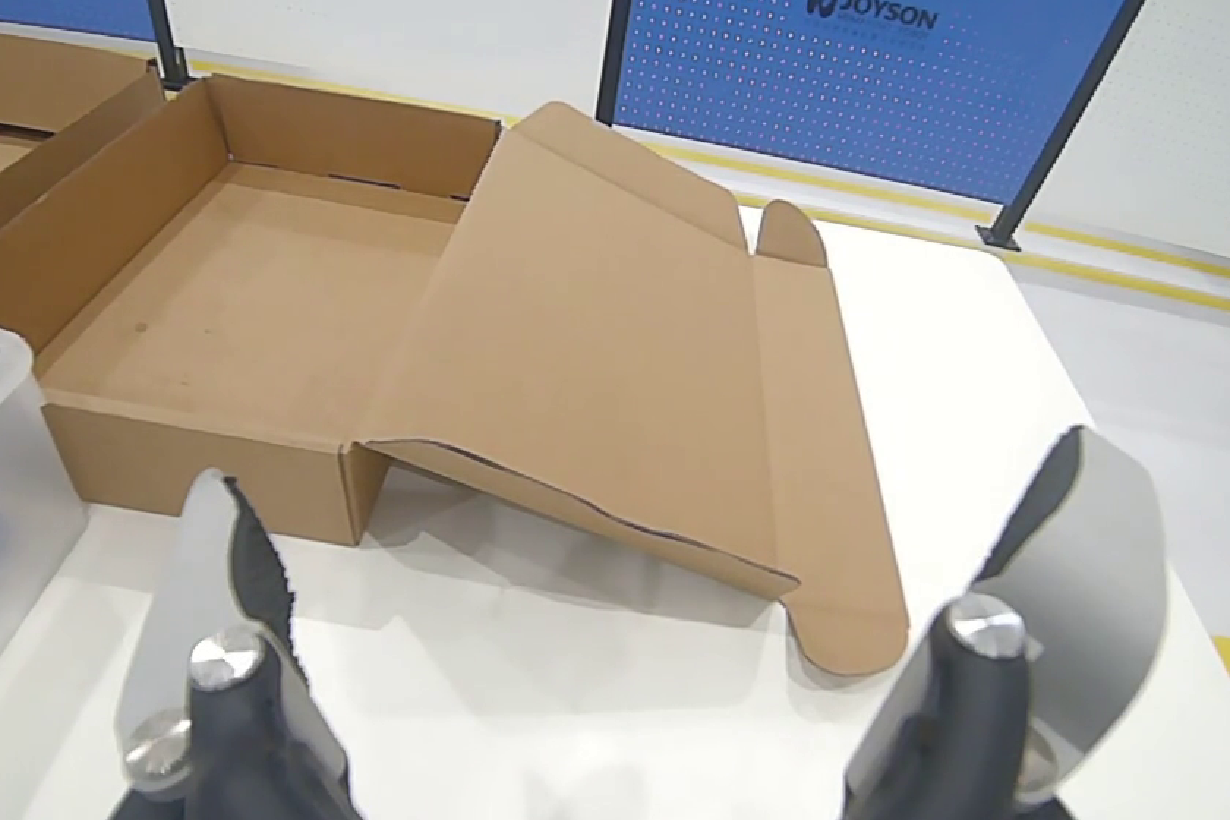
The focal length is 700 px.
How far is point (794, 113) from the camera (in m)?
2.320
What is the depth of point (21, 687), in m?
0.255
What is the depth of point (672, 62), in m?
2.237
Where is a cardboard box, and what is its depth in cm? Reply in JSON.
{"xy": [286, 289], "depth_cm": 43.2}
